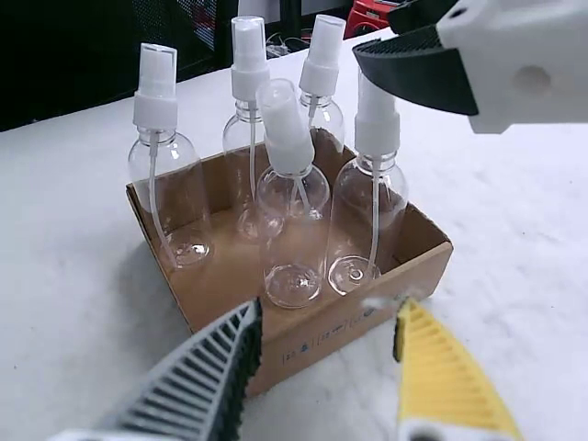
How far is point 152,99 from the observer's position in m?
0.227

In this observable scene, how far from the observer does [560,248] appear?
1.064ft

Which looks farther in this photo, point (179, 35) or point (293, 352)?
point (179, 35)

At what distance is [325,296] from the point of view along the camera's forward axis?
0.287 metres

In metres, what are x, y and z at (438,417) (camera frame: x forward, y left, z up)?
(0.082, -0.028, -0.039)

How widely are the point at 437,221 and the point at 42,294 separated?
0.309 meters

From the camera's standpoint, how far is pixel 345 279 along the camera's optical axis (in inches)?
11.19

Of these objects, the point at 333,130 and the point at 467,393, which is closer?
the point at 467,393

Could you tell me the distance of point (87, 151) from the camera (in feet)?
1.390

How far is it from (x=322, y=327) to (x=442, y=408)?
0.481ft

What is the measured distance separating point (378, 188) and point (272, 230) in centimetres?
6.4

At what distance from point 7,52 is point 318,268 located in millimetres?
520

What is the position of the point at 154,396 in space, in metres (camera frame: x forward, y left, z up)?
(0.086, 0.029, -0.036)

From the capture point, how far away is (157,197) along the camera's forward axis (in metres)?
0.264

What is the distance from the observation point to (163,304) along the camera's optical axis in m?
0.294

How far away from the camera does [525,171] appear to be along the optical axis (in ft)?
1.276

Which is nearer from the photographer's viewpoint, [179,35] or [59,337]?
[59,337]

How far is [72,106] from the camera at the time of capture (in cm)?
61.1

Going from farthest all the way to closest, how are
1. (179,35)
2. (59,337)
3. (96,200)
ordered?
(179,35) → (96,200) → (59,337)

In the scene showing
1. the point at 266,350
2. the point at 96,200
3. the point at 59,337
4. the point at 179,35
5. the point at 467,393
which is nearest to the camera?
the point at 467,393

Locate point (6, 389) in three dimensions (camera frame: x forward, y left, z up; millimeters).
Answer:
(252, 176, -102)

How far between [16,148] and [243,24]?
1.078ft

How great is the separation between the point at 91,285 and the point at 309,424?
18.6cm
